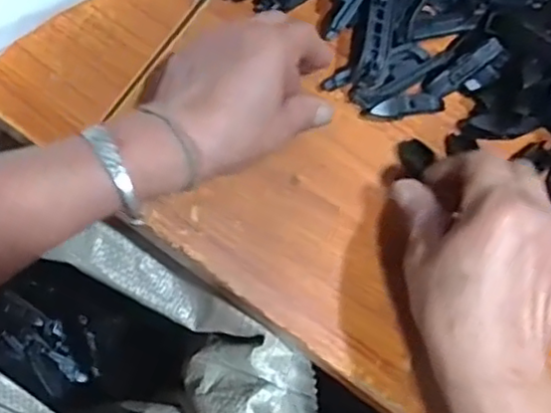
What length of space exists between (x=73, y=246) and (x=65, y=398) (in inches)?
9.46

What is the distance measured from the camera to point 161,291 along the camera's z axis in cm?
46.5

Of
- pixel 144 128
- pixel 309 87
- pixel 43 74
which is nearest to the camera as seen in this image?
pixel 144 128

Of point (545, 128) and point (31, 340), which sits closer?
point (545, 128)

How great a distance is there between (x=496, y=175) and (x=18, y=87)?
11.27 inches

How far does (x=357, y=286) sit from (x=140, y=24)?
0.744ft

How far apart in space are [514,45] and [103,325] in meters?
0.468

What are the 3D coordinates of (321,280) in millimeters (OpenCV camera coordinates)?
(26, 46, 422)

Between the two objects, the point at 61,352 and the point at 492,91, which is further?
the point at 61,352

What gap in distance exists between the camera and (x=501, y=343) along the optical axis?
330 mm

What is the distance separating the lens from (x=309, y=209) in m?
0.429

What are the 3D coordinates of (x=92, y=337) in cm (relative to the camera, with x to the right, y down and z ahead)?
(-20.0, 14.4, 67.0)

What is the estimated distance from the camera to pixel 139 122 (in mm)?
323

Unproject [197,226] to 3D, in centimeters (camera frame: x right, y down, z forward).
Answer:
(-5.1, 1.3, 40.3)

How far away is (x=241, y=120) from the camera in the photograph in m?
0.339

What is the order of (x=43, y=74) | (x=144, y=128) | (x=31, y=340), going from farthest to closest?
(x=31, y=340), (x=43, y=74), (x=144, y=128)

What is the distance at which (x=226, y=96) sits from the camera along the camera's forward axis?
0.340m

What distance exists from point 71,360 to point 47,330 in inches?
1.65

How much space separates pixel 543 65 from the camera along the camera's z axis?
45.3cm

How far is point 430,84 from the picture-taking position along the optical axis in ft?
1.506

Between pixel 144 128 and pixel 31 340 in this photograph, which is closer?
pixel 144 128

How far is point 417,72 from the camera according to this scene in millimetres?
455

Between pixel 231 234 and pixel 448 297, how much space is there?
0.138 metres
